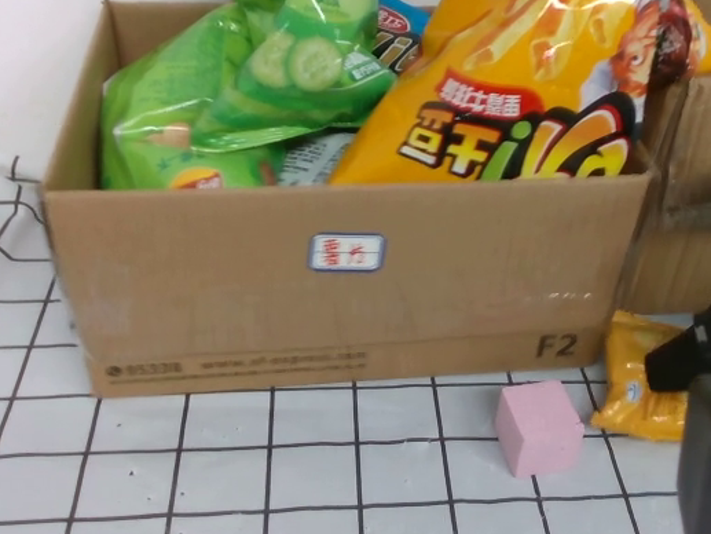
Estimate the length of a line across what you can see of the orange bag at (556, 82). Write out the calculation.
Actual size ≈ 13.4 cm
Edges: (436, 12), (638, 130)
Size in pixels = √((638 − 436)² + (130 − 12)²) = 234 px
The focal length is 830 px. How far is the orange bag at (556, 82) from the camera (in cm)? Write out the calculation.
Distance from the camera = focal length × actual size / size in pixels = 830 × 13.4 / 234 = 47.5 cm
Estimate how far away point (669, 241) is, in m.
0.552
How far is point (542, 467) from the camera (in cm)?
47.4
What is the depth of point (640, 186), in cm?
46.9
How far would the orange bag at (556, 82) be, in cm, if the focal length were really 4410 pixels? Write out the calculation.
Distance from the camera = focal length × actual size / size in pixels = 4410 × 13.4 / 234 = 252.5 cm
